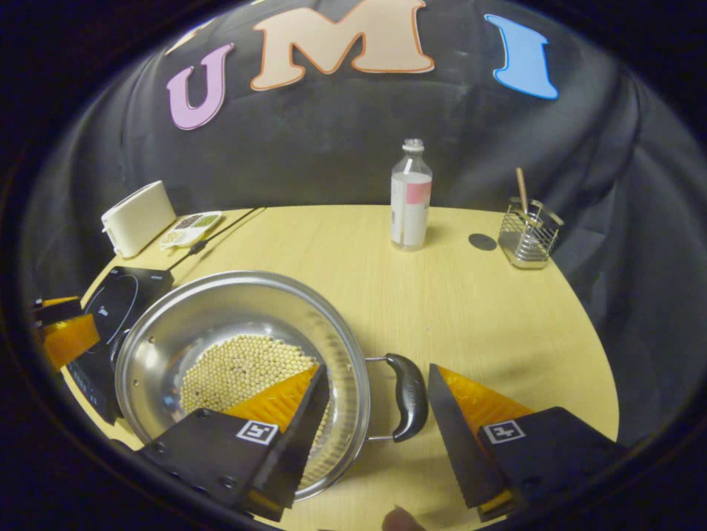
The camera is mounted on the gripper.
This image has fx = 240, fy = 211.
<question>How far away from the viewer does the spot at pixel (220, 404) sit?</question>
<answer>18.8 cm</answer>
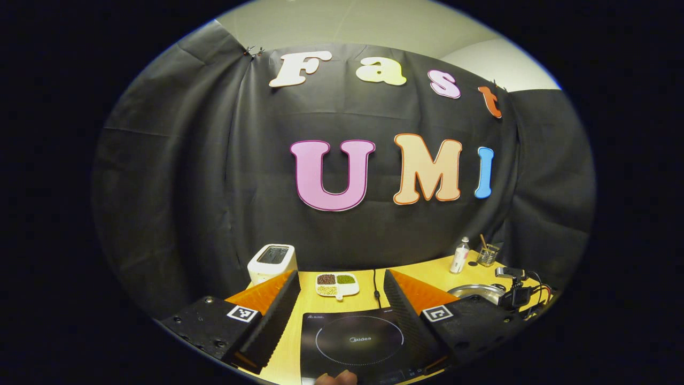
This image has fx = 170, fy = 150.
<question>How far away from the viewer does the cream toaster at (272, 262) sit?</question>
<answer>47.0 cm</answer>
